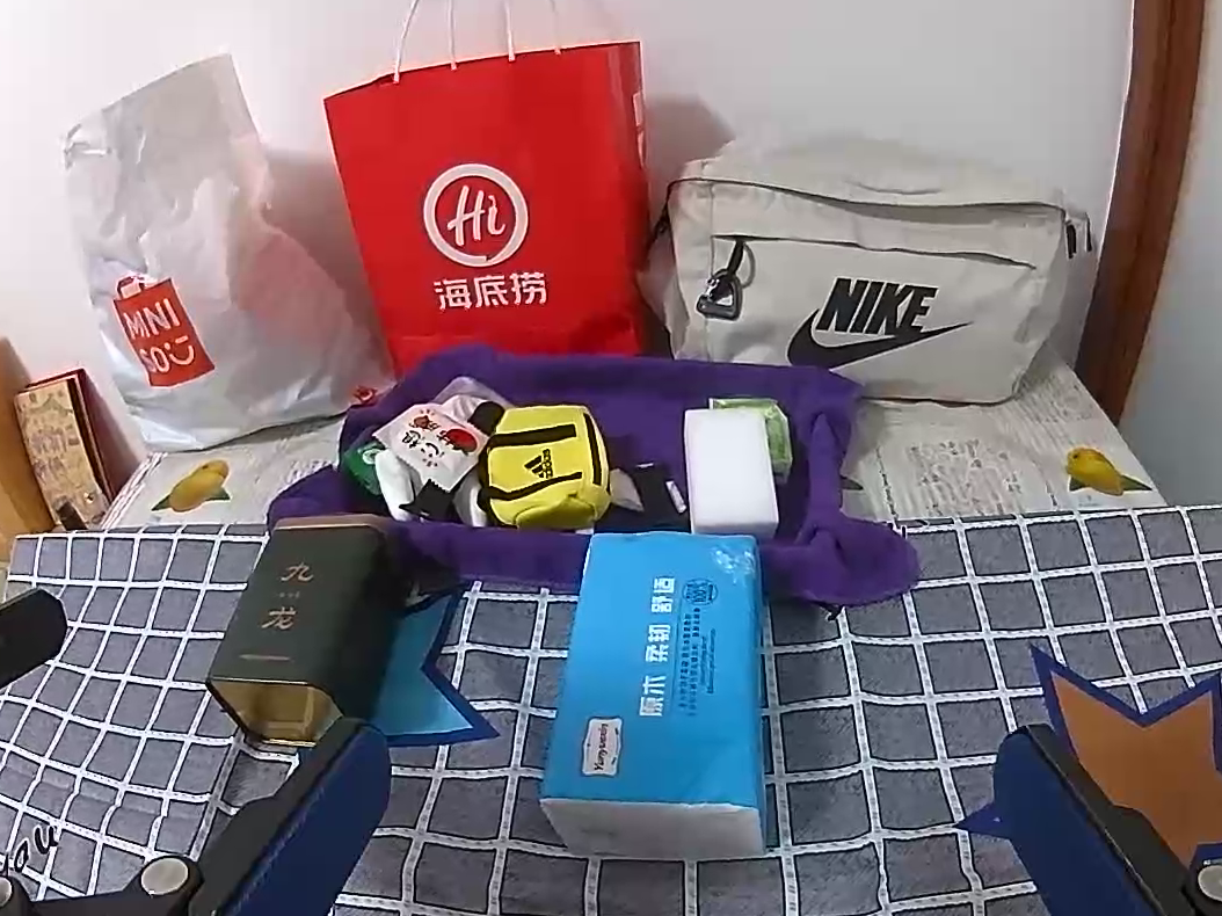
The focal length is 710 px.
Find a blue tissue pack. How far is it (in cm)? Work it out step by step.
Position in the image: (655, 734)
Endpoints: (560, 696), (762, 696)
Span in pixels = 762 - 560 = 202 px
Actual span: about 8.6 cm
Depth = focal length * actual span / span in pixels = 710 * 8.6 / 202 = 30.2 cm
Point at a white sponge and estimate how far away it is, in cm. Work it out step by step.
Position in the image: (726, 446)
Endpoints: (688, 477), (770, 470)
Span in pixels = sqrt((770 - 688)^2 + (477 - 470)^2) = 82 px
Actual span: about 5.0 cm
Depth = focal length * actual span / span in pixels = 710 * 5.0 / 82 = 43.3 cm
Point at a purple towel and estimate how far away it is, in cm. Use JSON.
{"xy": [823, 555], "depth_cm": 39.2}
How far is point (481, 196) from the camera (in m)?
0.482
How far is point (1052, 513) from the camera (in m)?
0.430
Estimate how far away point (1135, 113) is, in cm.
53.0
